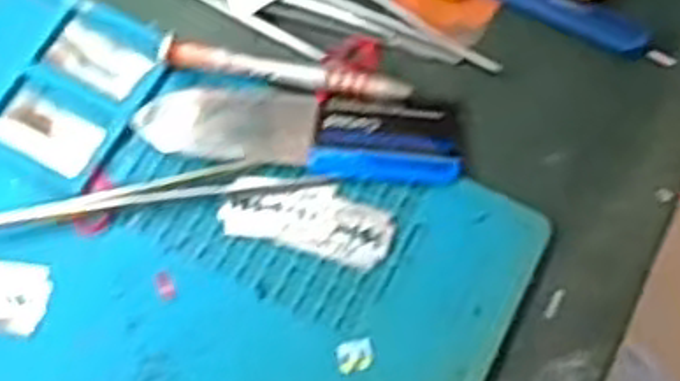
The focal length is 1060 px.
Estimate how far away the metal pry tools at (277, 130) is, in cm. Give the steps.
Edges: (133, 121), (464, 156)
Real size ~ 12.5 cm
Size in pixels = sqrt((464 - 133)**2 + (156 - 121)**2) = 333 px
Distance = focal length * real size / size in pixels = 1060 * 12.5 / 333 = 39.8 cm
